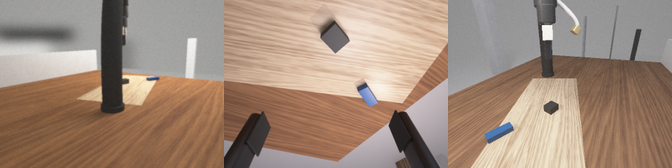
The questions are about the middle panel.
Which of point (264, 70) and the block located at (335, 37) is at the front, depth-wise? the block located at (335, 37)
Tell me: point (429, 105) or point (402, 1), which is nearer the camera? point (402, 1)
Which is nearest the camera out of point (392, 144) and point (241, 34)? point (241, 34)
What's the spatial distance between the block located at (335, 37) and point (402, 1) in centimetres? approximately 15 cm
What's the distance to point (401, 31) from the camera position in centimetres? approximately 30 cm
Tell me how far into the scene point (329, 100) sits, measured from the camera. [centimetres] approximately 42 cm
